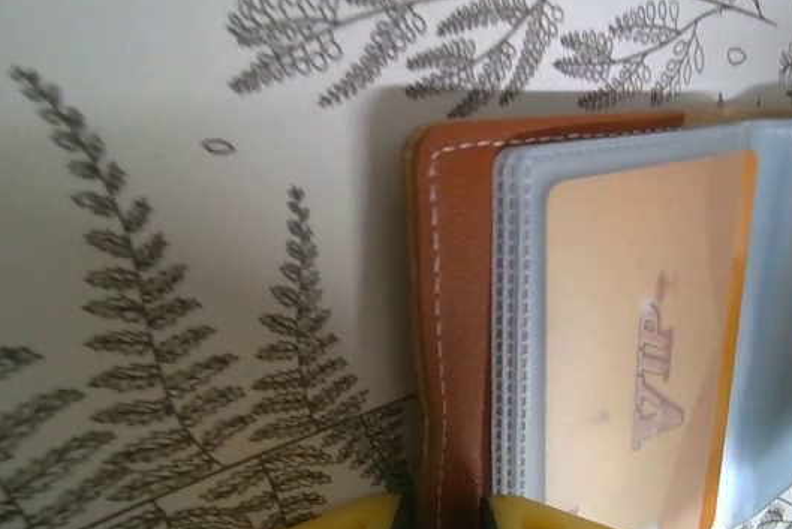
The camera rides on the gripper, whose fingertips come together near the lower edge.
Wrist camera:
From the end effector fingertips to the card holder near (x=658, y=417) it is 4.5 centimeters.
